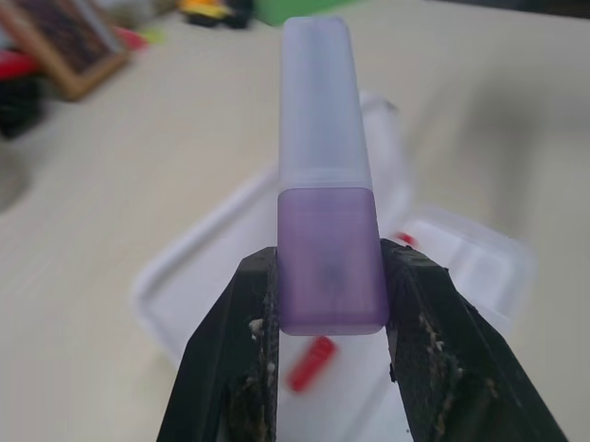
> depth from camera for pixel (347, 130)
11.7 cm
> depth from camera for pixel (290, 272)
9.3 cm
> depth from camera for pixel (318, 49)
13.8 cm
